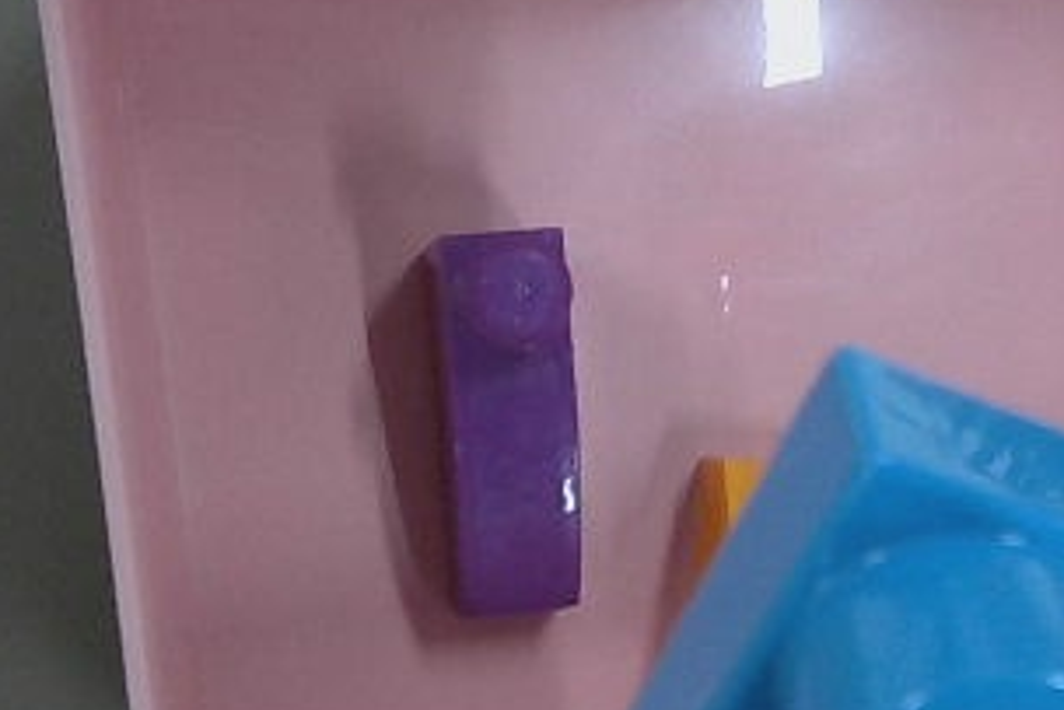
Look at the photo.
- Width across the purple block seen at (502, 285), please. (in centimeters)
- 3.2 centimeters.
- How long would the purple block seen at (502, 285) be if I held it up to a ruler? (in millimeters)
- 94 millimeters.
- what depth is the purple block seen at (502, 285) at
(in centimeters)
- 39.5 centimeters.
